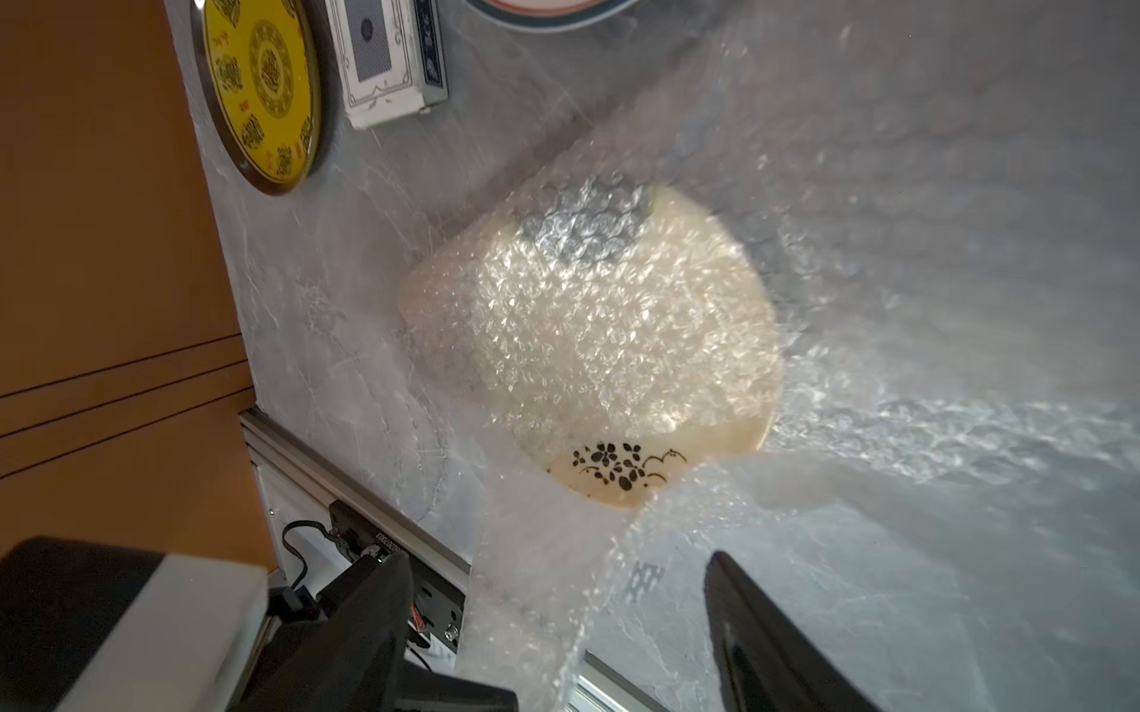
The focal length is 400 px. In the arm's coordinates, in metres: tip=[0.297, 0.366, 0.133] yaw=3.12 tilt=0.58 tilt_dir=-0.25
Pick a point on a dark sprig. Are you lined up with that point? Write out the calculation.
Dark sprig: pixel (625, 483)
Where the gripper would land: (695, 391)
Gap right in the image ≈ -0.026 m
Gap up in the image ≈ -0.050 m
Image right, in the arm's axes = (cos(yaw), sin(yaw)) = (cos(3.12), sin(3.12)) = (-1.000, 0.022)
Image up, in the arm's axes = (-sin(yaw), cos(yaw)) = (-0.022, -1.000)
Move = gap right × image right + gap up × image up = -0.026 × (-1.000, 0.022) + (-0.050) × (-0.022, -1.000) = (0.027, 0.049) m
Goal = tip + move = (0.297, 0.366) + (0.027, 0.049) = (0.324, 0.415) m
Length of the move = √(0.027² + 0.049²) = 0.056 m
Lined up (within 0.02 m)? 0.056 ≥ 0.02, so no
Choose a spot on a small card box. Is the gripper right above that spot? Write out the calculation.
Small card box: pixel (389, 67)
Where the gripper would land: (695, 391)
Gap right in the image ≈ -0.168 m
Gap up in the image ≈ 0.138 m
Image right, in the arm's axes = (cos(yaw), sin(yaw)) = (cos(3.12), sin(3.12)) = (-1.000, 0.022)
Image up, in the arm's axes = (-sin(yaw), cos(yaw)) = (-0.022, -1.000)
Move = gap right × image right + gap up × image up = -0.168 × (-1.000, 0.022) + 0.138 × (-0.022, -1.000) = (0.165, -0.142) m
Goal = tip + move = (0.297, 0.366) + (0.165, -0.142) = (0.462, 0.224) m
Length of the move = √(0.165² + (-0.142)²) = 0.218 m
Lined up (within 0.02 m)? 0.218 ≥ 0.02, so no
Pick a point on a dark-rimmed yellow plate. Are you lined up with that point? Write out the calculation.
Dark-rimmed yellow plate: pixel (265, 92)
Where the gripper would land: (695, 391)
Gap right in the image ≈ -0.327 m
Gap up in the image ≈ 0.147 m
Image right, in the arm's axes = (cos(yaw), sin(yaw)) = (cos(3.12), sin(3.12)) = (-1.000, 0.022)
Image up, in the arm's axes = (-sin(yaw), cos(yaw)) = (-0.022, -1.000)
Move = gap right × image right + gap up × image up = -0.327 × (-1.000, 0.022) + 0.147 × (-0.022, -1.000) = (0.324, -0.154) m
Goal = tip + move = (0.297, 0.366) + (0.324, -0.154) = (0.621, 0.212) m
Length of the move = √(0.324² + (-0.154)²) = 0.359 m
Lined up (within 0.02 m)? 0.359 ≥ 0.02, so no
